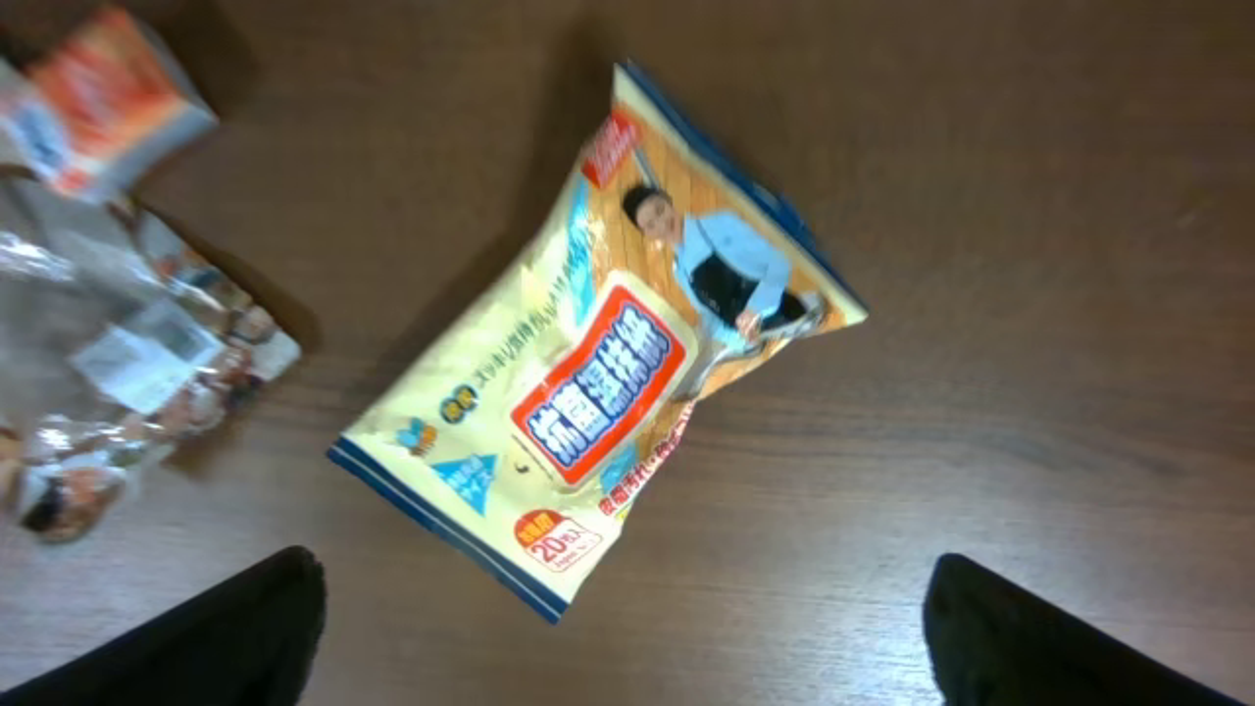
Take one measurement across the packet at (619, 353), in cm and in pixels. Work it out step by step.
Real span ≈ 20.6 cm
Edge pixels: (470, 553), (749, 181)
Span in the image = √((749 - 470)² + (553 - 181)²) = 465 px
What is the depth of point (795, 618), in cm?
31.5
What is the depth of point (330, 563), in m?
0.329
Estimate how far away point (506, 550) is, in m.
0.293
